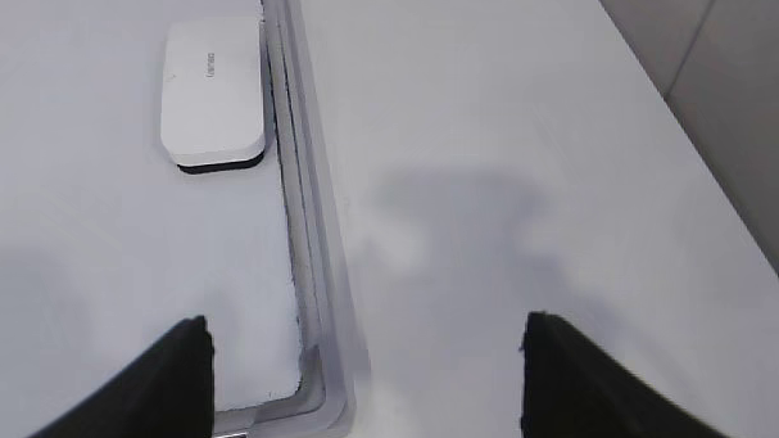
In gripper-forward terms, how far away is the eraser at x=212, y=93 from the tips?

The forward distance from the fingertips along the approach axis to the eraser at x=212, y=93 is 29.2 cm.

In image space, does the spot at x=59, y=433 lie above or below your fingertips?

In the picture, the spot at x=59, y=433 is below the fingertips.

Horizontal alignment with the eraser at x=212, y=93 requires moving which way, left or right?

The eraser at x=212, y=93 lies to the gripper's left.

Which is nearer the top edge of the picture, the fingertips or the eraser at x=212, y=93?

The eraser at x=212, y=93 is closer to the top edge than the fingertips.

